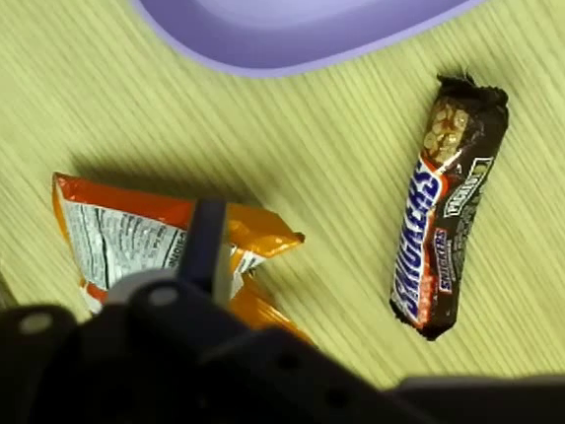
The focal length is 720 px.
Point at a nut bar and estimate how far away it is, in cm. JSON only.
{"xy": [467, 124], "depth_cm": 30.8}
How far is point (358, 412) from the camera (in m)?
0.084
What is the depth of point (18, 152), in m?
0.353
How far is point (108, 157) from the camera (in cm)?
35.2
